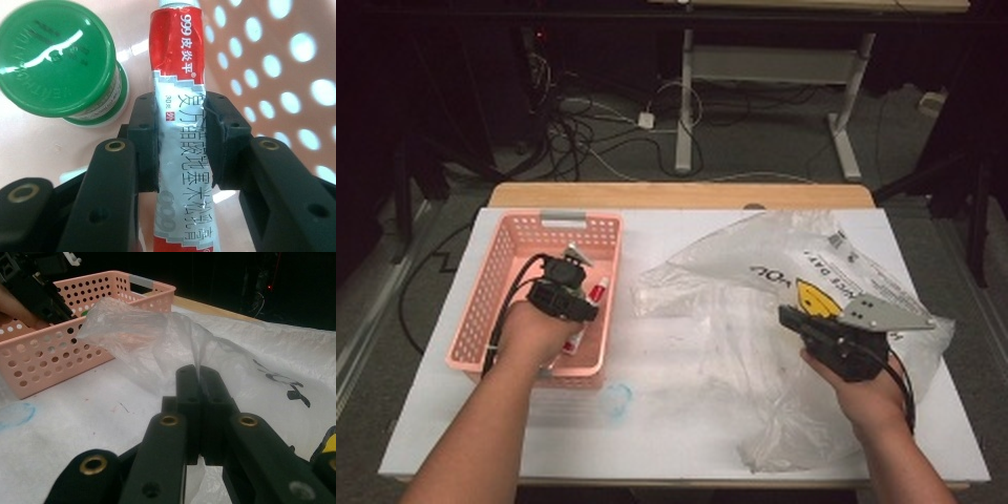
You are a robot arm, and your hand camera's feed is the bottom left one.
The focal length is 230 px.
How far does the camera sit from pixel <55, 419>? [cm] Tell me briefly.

The camera sees pixel <55, 419> at a depth of 26.8 cm.

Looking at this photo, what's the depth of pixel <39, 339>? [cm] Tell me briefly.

The distance from the camera to pixel <39, 339> is 27.5 cm.

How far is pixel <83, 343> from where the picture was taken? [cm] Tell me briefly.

Relative to the camera, pixel <83, 343> sits at a depth of 31.6 cm.

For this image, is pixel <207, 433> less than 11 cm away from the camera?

Yes.

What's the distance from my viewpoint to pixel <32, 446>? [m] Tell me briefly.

In camera coordinates, pixel <32, 446> has a depth of 0.239 m.

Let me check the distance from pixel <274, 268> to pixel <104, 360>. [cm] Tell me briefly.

From pixel <274, 268> to pixel <104, 360> it is 179.6 cm.

